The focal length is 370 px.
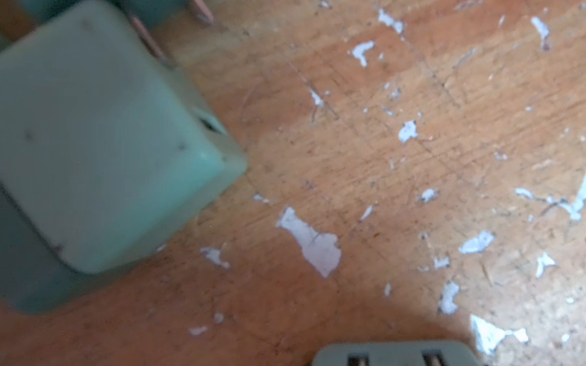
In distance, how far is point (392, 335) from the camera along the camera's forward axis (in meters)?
0.10

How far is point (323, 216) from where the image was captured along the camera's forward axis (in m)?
0.10

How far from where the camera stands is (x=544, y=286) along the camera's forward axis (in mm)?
87

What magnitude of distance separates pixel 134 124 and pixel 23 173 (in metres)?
0.02

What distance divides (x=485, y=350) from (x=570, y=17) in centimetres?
8.9

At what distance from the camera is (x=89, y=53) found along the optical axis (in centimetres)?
7.9

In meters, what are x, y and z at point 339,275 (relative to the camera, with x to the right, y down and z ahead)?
(0.013, 0.023, 0.097)

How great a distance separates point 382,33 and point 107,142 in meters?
0.07

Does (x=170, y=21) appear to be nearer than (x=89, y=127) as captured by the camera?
No

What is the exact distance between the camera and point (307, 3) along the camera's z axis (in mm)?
97

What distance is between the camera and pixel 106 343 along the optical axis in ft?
0.35

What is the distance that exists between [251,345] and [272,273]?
0.059 feet

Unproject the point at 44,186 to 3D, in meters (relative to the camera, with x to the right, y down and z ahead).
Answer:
(-0.043, 0.000, 0.081)

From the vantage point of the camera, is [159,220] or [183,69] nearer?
[159,220]

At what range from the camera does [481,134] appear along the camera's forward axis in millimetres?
89

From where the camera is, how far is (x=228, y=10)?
3.95 inches

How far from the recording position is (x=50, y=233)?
3.18 inches

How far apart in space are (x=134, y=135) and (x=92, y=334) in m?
0.06

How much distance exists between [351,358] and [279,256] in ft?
0.10

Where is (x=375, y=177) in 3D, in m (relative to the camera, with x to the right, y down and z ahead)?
(0.022, -0.001, 0.094)
